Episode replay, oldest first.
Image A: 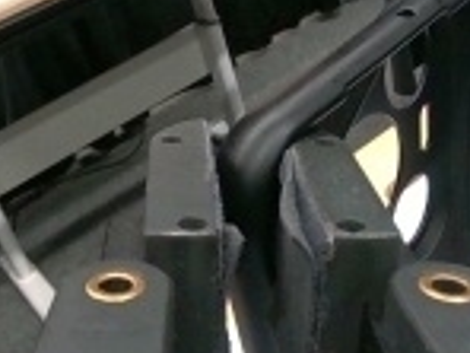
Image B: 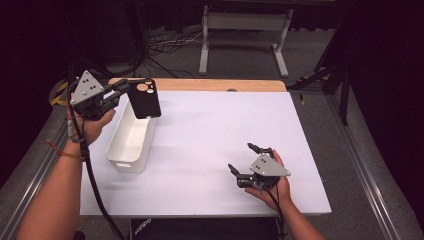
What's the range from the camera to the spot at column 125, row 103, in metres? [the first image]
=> 1.88 meters
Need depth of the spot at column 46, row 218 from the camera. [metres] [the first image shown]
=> 2.07 meters
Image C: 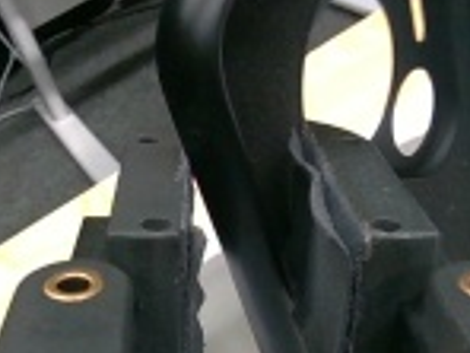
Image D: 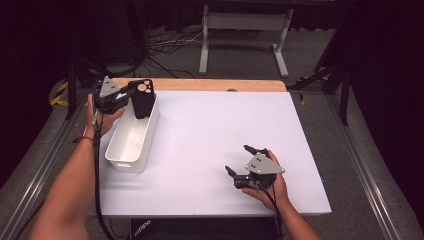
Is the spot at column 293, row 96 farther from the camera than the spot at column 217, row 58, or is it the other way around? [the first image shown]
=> the spot at column 217, row 58
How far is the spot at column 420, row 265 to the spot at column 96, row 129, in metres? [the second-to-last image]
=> 1.61 meters
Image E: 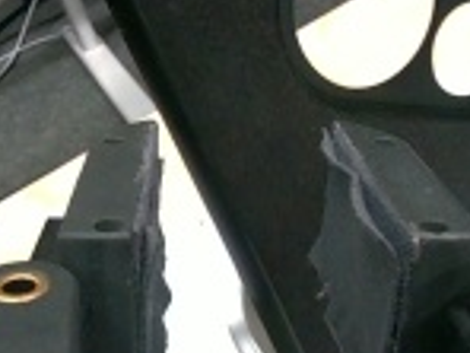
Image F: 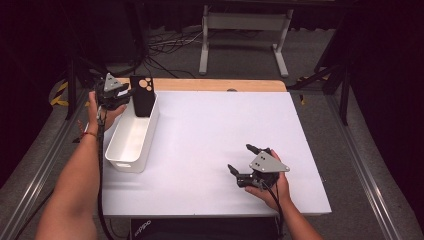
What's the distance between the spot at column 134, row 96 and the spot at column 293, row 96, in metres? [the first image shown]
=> 1.81 meters
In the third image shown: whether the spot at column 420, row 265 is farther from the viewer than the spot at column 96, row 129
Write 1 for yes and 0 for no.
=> 0
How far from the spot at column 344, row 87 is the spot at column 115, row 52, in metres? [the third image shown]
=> 1.62 meters
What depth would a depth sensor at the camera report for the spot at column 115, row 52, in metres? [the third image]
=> 1.93 meters
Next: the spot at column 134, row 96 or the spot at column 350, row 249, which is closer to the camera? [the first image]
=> the spot at column 350, row 249
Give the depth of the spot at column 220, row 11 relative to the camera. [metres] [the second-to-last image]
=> 0.12 meters
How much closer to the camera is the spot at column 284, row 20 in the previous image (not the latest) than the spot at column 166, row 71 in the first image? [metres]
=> 1.79 meters
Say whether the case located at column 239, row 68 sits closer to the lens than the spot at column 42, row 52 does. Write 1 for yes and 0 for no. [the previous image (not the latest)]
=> 1
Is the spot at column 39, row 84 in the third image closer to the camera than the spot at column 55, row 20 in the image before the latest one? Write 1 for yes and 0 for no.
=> 1
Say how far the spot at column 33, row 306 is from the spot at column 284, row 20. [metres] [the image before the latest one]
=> 0.08 meters
